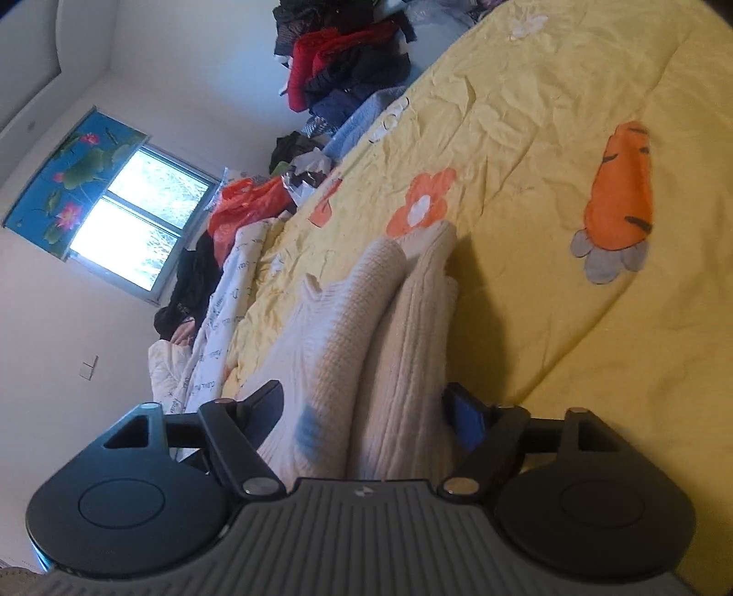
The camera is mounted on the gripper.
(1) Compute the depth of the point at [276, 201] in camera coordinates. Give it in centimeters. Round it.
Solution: 94 cm
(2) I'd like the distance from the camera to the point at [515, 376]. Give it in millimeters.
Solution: 149 mm
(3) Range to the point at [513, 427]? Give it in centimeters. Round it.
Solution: 8 cm
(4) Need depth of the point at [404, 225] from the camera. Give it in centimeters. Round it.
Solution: 32 cm
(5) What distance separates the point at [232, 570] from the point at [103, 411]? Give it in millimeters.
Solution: 2320 mm
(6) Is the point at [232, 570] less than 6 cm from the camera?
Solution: yes
